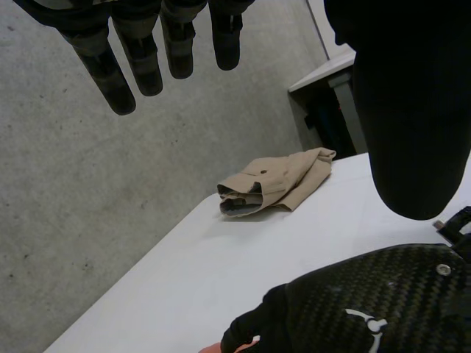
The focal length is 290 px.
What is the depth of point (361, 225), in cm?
43.2
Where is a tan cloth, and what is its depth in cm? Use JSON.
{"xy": [282, 182], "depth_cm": 58.4}
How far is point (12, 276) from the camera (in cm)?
53.2
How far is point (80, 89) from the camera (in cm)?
71.2
